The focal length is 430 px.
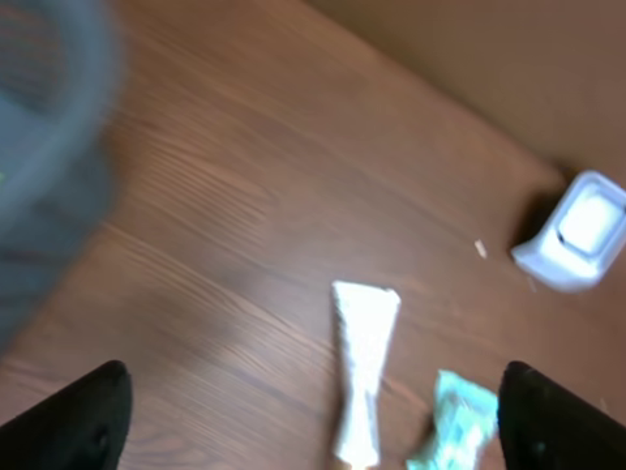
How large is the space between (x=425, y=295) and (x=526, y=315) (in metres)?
0.15

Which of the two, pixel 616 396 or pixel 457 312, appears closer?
pixel 457 312

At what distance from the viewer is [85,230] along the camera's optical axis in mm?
417

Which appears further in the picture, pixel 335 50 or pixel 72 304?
pixel 335 50

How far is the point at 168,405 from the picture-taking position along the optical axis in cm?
44.6

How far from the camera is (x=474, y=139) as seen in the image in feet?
1.93

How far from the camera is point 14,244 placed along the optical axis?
0.27m

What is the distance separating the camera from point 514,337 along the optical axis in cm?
55.7

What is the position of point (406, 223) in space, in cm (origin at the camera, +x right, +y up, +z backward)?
(11.9, 1.4, -54.4)

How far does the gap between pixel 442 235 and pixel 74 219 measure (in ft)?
1.38

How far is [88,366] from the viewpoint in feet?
1.43

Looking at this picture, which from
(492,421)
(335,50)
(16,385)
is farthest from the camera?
(335,50)

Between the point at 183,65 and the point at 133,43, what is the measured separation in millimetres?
61

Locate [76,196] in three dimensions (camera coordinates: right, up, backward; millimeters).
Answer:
(-181, 29, -321)

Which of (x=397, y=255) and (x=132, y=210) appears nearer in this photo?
(x=132, y=210)

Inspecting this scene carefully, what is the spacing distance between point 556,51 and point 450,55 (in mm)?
126

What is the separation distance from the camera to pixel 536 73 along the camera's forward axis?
0.51 meters

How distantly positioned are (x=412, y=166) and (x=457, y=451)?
34.5 cm

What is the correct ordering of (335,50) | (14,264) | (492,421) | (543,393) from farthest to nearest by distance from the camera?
(335,50) → (492,421) → (14,264) → (543,393)

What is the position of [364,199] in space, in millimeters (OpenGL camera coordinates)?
(65, 45, -536)

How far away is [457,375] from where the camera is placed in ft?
1.73

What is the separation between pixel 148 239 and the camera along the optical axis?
467 millimetres

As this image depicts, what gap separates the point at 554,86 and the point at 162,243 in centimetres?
49.9
